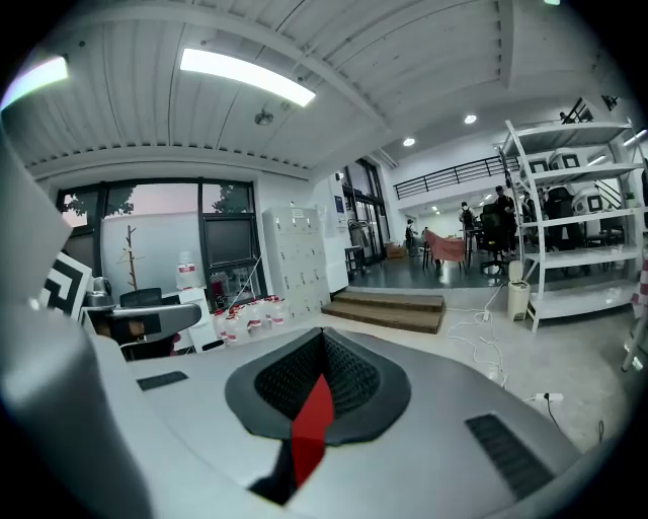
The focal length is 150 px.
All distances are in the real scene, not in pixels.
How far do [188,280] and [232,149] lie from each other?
1.97m

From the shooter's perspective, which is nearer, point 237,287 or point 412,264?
point 237,287

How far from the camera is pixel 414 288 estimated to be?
2.02 meters

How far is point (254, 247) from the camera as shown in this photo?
2473mm

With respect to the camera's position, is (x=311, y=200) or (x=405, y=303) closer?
(x=405, y=303)

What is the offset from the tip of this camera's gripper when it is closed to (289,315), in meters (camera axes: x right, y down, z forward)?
(-0.514, 0.795, 1.906)

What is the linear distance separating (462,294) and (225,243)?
3.46 metres

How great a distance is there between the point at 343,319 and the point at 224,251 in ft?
6.89

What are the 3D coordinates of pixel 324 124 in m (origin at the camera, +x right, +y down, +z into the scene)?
(-0.027, -1.851, 1.769)

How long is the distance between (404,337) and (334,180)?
3.63 metres

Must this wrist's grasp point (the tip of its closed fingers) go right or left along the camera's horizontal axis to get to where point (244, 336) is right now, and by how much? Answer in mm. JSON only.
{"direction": "left", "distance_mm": 965}

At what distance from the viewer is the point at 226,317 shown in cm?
150.3

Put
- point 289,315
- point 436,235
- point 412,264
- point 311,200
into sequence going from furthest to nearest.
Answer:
1. point 412,264
2. point 311,200
3. point 436,235
4. point 289,315

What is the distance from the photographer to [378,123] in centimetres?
160.6

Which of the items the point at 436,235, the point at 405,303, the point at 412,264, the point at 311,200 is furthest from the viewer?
the point at 412,264

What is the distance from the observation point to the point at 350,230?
3940 millimetres

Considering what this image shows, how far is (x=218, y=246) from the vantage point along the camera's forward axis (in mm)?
2083

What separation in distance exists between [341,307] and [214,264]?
2.07 metres

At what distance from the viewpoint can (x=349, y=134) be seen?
2.05m

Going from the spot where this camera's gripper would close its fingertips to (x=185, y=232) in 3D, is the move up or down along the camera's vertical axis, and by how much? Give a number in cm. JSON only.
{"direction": "up", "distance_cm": 37.8}

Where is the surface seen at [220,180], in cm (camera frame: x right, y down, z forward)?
(-178.3, -124.4, 211.1)

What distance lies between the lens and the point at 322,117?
1621mm

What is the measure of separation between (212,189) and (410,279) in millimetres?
3707

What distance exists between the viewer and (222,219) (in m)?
2.12

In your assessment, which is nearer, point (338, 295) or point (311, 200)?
point (338, 295)

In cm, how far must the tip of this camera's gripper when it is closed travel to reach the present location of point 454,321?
204.1

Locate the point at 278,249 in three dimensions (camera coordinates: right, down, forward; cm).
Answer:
(-65.5, -7.1, 205.0)
